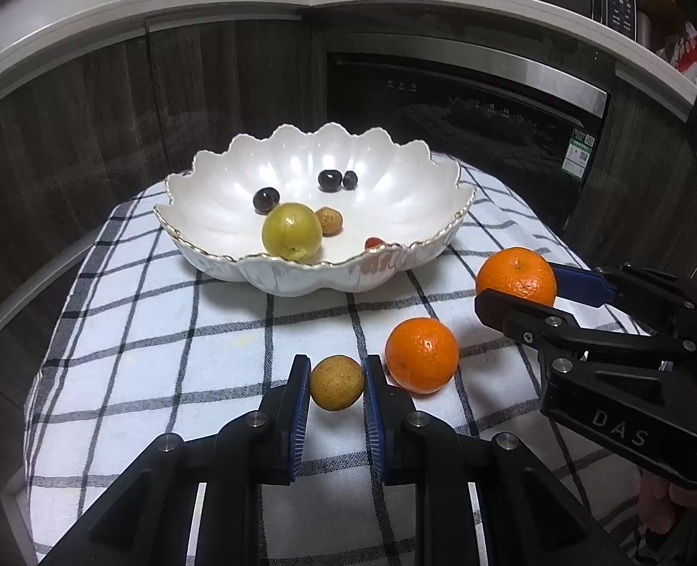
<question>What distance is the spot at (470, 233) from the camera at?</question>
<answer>The depth is 29.7 centimeters.</answer>
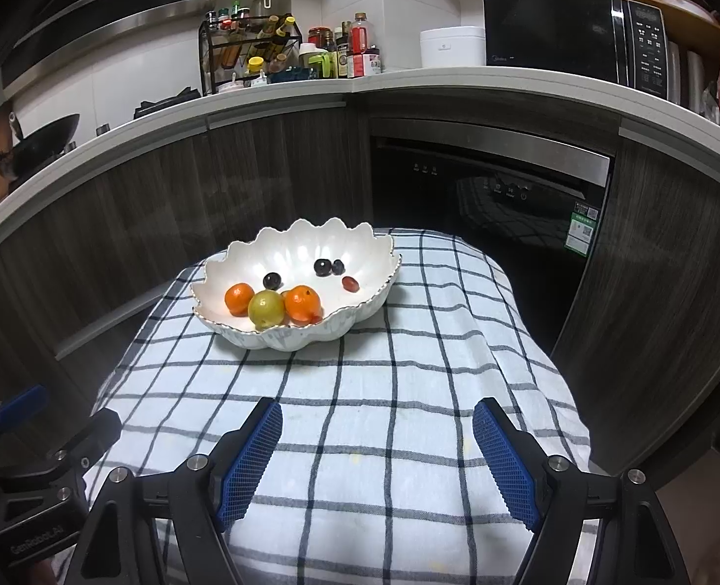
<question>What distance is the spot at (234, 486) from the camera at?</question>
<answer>The depth is 6.6 centimeters.</answer>
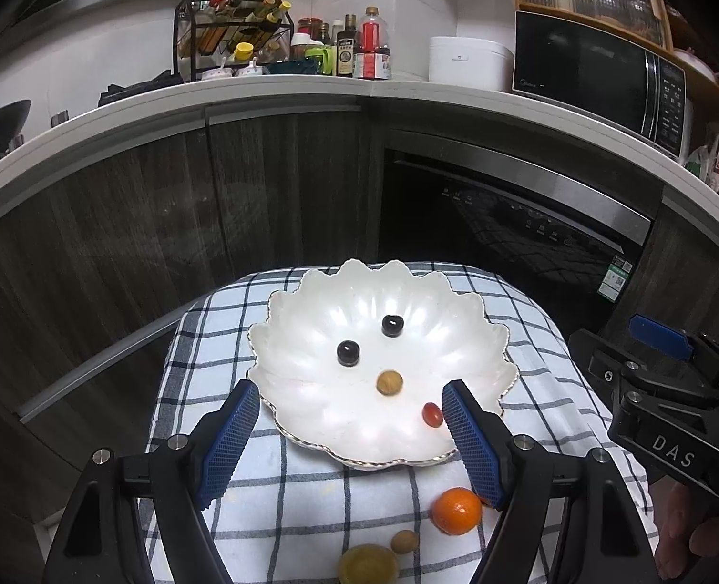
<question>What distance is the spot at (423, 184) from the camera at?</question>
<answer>The depth is 61.8 centimeters.</answer>
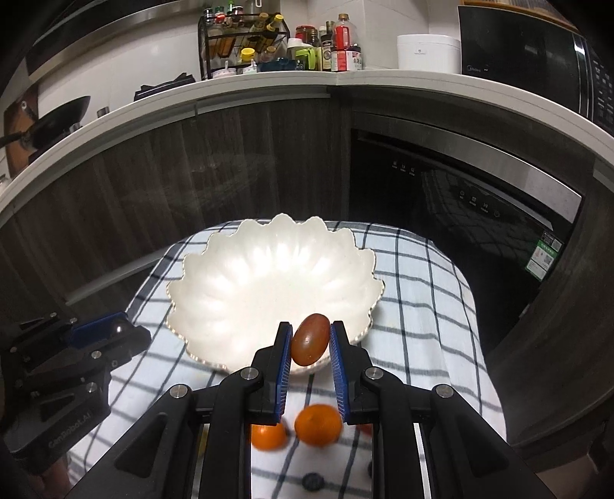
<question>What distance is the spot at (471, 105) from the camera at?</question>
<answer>The depth is 27.5 centimeters.</answer>
